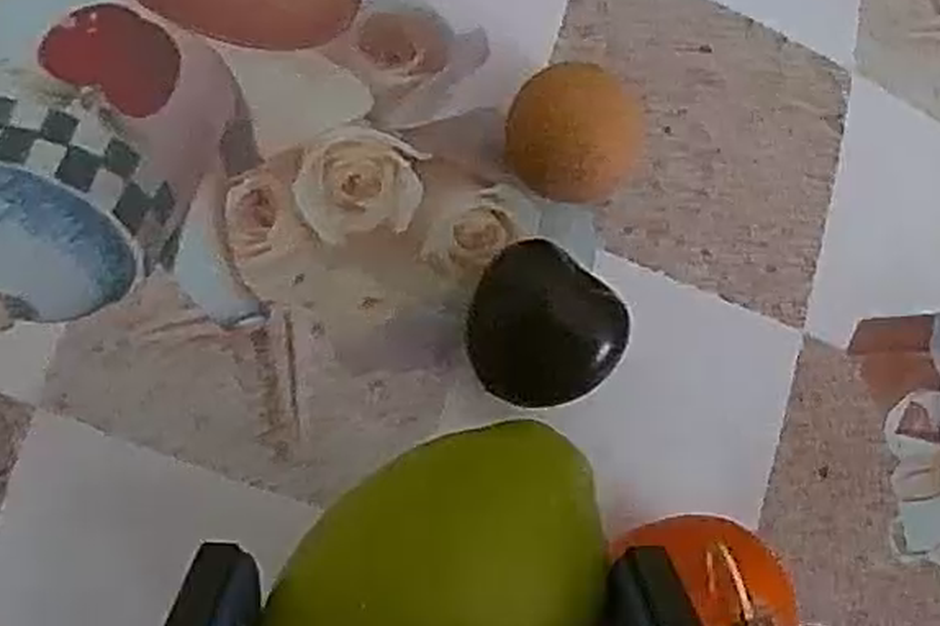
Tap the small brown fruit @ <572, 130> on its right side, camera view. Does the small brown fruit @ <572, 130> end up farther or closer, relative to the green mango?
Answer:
closer
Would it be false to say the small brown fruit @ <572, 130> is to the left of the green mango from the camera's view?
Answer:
yes
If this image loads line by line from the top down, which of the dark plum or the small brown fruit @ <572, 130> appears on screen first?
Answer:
the small brown fruit
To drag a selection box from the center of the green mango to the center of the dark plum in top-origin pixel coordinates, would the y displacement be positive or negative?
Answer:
negative
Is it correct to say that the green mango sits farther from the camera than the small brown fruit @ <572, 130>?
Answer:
no
